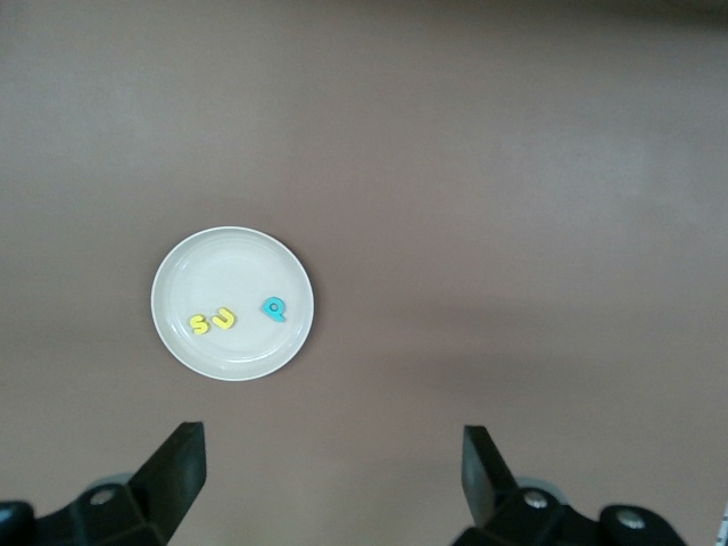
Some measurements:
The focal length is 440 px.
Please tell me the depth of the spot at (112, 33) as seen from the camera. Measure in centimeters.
~50.4 cm
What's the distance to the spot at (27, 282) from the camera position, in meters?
~0.544 m
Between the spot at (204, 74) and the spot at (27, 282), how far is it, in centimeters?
~33.9 cm
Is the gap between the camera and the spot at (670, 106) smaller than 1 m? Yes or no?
Yes
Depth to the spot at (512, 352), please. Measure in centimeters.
~61.7 cm
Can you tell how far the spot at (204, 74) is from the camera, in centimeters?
~52.1 cm
